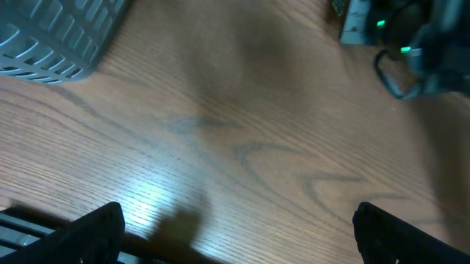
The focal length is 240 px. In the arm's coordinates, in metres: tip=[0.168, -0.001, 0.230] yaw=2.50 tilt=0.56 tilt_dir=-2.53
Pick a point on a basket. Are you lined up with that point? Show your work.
Basket: pixel (57, 31)
Where the gripper would land: (202, 168)
Offset right in the image ≈ -0.126 m
Offset up in the image ≈ 0.120 m
Image right, in the arm's axes = (cos(yaw), sin(yaw)) = (cos(2.50), sin(2.50)) = (-0.801, 0.598)
Image up, in the arm's axes = (-sin(yaw), cos(yaw)) = (-0.598, -0.801)
Move = offset right · image right + offset up · image up = -0.126 · (-0.801, 0.598) + 0.120 · (-0.598, -0.801) = (0.029, -0.171) m
New position = tip + move = (0.168, -0.001) + (0.029, -0.171) = (0.197, -0.172) m
Distance to move = √(0.029² + (-0.171)²) = 0.173 m
Lined up (within 0.02 m)? 0.173 ≥ 0.02, so no
